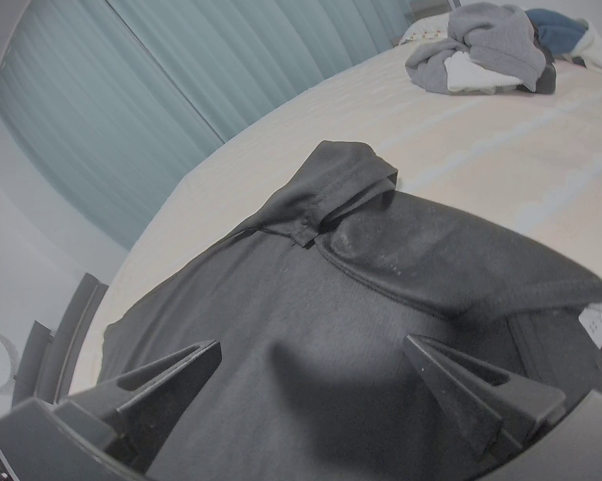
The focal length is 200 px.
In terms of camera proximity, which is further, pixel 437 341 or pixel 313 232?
pixel 313 232

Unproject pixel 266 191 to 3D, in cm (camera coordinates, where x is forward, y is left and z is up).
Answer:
(26.5, 4.7, 6.6)

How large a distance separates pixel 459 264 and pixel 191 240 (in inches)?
13.64

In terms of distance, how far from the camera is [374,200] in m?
0.137

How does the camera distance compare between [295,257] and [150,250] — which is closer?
[295,257]

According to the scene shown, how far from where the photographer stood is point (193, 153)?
4.201ft

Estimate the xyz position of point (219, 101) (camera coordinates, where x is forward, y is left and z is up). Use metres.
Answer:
(1.076, 0.525, 0.883)

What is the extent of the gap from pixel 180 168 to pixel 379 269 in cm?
165.3

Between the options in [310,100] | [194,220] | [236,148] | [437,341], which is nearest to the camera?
[437,341]

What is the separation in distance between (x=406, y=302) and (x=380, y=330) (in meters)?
0.019

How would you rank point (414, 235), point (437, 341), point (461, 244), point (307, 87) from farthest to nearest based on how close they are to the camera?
point (307, 87) > point (414, 235) > point (461, 244) > point (437, 341)

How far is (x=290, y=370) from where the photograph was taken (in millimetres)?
99

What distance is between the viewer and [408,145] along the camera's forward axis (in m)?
0.170

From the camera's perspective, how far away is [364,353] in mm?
87

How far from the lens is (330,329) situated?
10.4 cm

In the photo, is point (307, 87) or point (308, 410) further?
point (307, 87)

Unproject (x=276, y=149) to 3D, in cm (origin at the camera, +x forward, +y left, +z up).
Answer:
(37.1, 4.7, 17.8)

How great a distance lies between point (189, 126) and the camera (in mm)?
1148

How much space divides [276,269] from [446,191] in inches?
5.41

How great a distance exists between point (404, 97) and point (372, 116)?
0.070 m

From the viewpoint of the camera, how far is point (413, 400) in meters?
0.063

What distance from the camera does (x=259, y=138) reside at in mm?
554
